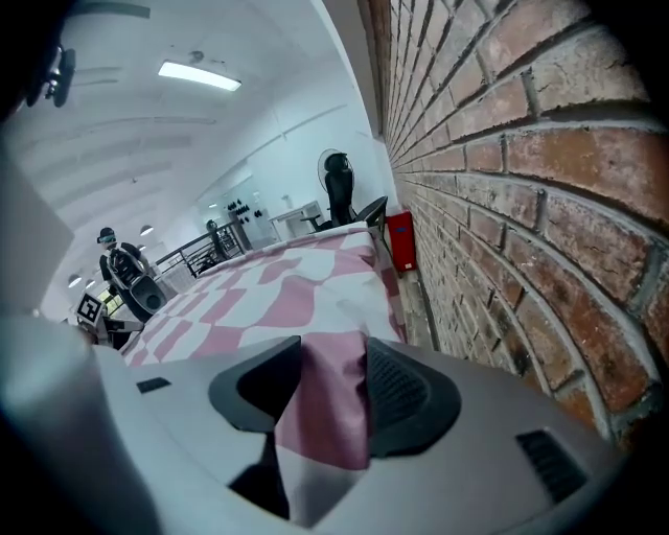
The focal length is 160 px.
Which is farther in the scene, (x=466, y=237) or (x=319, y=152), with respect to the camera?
(x=319, y=152)

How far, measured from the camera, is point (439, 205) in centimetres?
45.1

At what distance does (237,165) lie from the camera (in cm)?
292.6

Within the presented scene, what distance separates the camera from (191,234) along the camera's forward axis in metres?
4.098

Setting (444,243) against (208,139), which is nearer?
(444,243)

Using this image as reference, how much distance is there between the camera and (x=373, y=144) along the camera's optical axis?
2.122m

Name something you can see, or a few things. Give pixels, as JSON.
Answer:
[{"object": "tablecloth", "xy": [262, 292]}]

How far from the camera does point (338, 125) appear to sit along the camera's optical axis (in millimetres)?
2126

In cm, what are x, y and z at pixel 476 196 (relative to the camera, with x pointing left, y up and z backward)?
(-26.1, 12.1, -22.3)

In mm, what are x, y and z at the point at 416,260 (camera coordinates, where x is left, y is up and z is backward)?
(-713, 13, -1294)

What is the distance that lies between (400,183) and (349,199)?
560mm

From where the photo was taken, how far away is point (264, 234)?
5892 millimetres

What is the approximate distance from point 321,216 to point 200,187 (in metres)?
3.747

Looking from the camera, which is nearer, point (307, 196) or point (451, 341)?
point (451, 341)

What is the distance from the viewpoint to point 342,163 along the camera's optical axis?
1429 millimetres

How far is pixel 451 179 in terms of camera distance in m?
0.310

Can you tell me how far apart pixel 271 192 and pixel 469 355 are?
3.663 m

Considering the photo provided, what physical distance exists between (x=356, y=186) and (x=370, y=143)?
2.466 feet
